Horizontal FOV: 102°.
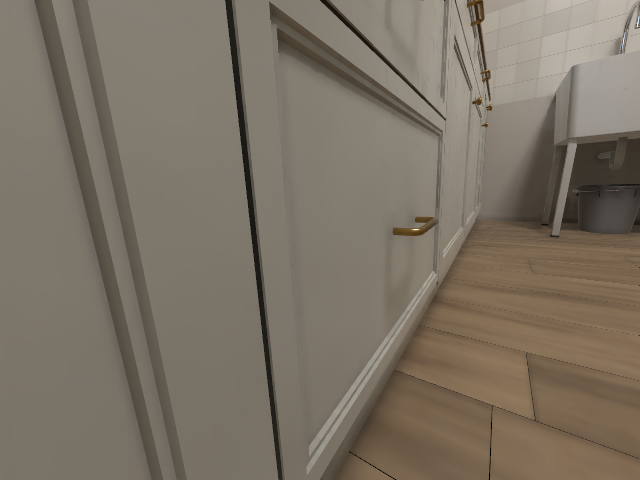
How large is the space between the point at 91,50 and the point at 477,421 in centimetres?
54.7

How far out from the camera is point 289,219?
0.565 ft

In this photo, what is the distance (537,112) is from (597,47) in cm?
40.9

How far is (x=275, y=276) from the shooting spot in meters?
0.161

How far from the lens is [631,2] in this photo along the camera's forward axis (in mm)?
1477

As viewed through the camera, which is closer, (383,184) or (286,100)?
(286,100)

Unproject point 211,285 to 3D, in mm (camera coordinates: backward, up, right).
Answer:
(-125, -22, -52)

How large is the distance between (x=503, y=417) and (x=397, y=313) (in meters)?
0.218

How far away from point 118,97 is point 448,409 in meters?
0.527

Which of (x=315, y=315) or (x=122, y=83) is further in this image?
(x=315, y=315)

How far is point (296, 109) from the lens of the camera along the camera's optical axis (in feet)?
0.576

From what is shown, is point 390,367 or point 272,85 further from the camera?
point 390,367

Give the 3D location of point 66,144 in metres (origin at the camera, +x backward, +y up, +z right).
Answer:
(-0.085, 0.031, -0.083)

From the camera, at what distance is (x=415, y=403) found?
42.3cm

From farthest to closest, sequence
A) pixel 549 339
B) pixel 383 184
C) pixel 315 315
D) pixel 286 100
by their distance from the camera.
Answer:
pixel 549 339 → pixel 383 184 → pixel 315 315 → pixel 286 100

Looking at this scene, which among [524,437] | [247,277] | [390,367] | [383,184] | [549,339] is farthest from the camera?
[549,339]

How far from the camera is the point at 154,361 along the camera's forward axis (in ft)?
0.353

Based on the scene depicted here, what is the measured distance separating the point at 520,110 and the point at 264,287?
2.426m

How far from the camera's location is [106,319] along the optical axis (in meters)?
0.097

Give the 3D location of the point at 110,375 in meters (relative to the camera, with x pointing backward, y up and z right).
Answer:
(-0.099, -0.052, -0.081)

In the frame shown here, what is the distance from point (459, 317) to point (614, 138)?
1.653 m

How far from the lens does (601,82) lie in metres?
1.214

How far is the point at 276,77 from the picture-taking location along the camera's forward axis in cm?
15.3
